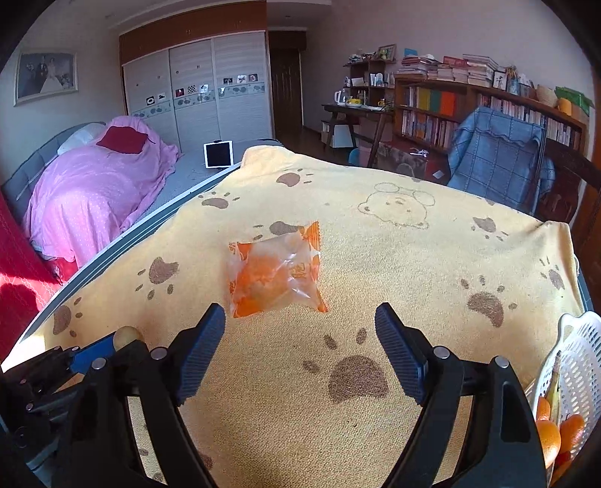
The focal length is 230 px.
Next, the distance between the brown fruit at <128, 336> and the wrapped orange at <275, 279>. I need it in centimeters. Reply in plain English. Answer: The brown fruit at <128, 336> and the wrapped orange at <275, 279> are 12.7 cm apart.
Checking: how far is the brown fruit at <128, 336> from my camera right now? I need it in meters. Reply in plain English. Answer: The brown fruit at <128, 336> sits 0.130 m from the camera.
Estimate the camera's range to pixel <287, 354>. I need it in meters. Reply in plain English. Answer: The range from the camera to pixel <287, 354> is 0.164 m.
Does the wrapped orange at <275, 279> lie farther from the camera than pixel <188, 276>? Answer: no
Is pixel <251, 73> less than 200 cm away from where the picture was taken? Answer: no
